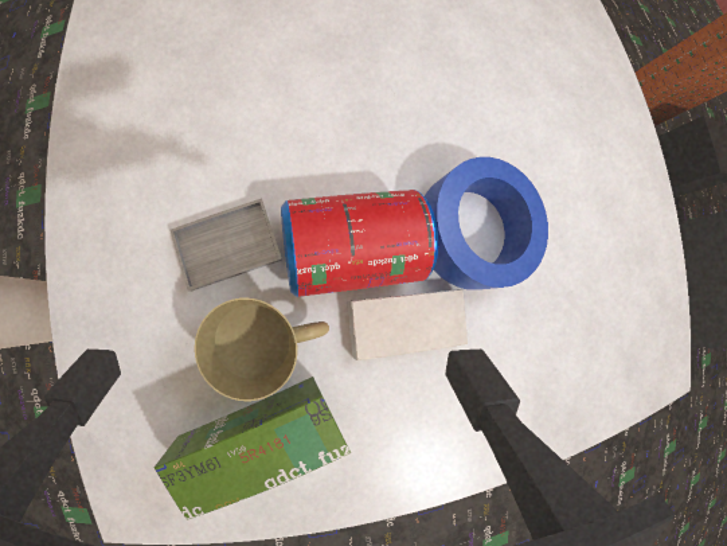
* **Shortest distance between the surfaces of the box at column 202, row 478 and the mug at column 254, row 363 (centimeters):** 1.3 centimeters
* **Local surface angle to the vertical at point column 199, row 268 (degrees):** 90°
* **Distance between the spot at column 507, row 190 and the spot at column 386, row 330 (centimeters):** 16.8 centimeters
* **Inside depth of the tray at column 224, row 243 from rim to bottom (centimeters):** 1.0 centimeters
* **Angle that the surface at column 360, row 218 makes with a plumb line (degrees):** 73°
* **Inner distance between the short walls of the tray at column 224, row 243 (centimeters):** 7.8 centimeters
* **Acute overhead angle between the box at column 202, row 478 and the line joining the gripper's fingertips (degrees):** 24°
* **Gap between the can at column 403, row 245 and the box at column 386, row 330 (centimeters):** 1.1 centimeters
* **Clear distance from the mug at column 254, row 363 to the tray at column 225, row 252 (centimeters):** 2.4 centimeters
